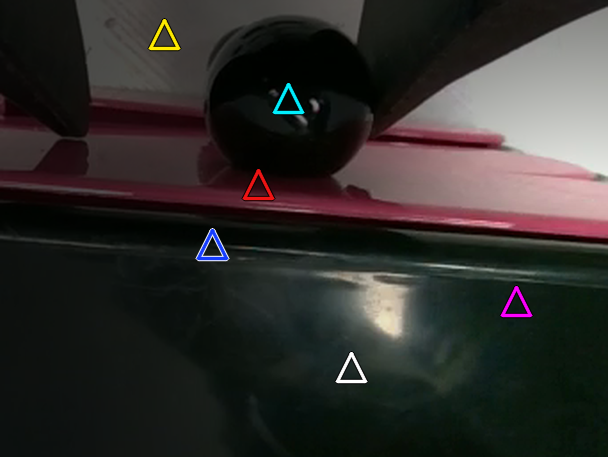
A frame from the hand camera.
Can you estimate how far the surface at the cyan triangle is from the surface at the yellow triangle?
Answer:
around 163 mm
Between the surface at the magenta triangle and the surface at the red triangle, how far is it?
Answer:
around 43 mm
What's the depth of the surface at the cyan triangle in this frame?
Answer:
around 120 mm
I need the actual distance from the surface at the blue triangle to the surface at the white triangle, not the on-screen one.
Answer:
around 28 mm
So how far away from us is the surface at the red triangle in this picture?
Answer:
around 116 mm
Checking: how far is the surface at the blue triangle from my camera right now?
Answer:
around 99 mm
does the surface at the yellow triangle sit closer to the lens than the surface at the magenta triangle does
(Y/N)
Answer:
N
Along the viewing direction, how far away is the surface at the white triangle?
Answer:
around 106 mm
